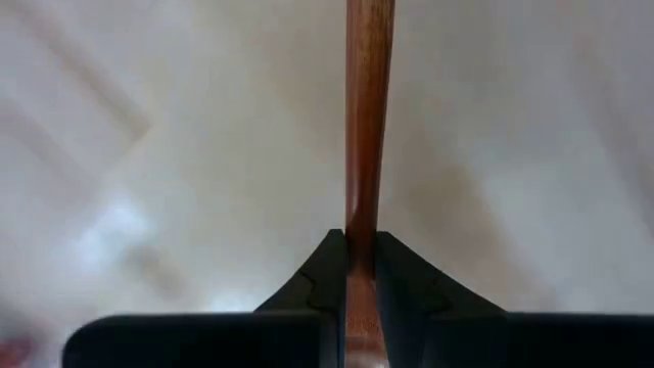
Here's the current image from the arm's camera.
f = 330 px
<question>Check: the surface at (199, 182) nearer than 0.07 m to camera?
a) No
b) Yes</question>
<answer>a</answer>
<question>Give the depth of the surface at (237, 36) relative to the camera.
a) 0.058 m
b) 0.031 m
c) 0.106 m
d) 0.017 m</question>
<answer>c</answer>
